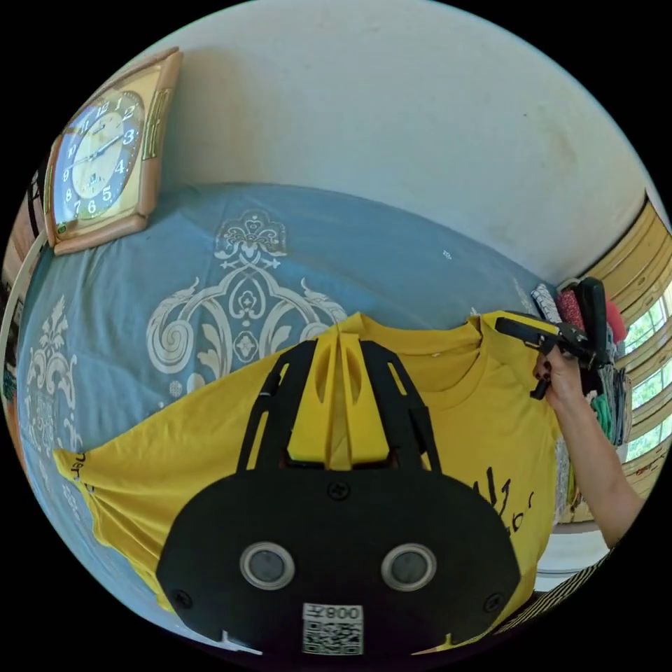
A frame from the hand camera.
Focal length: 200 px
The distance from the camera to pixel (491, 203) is 52.4 centimetres.
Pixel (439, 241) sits 57.3 centimetres from the camera.
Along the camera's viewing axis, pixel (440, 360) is 33.3 centimetres out.
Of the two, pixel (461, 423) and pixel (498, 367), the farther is pixel (498, 367).
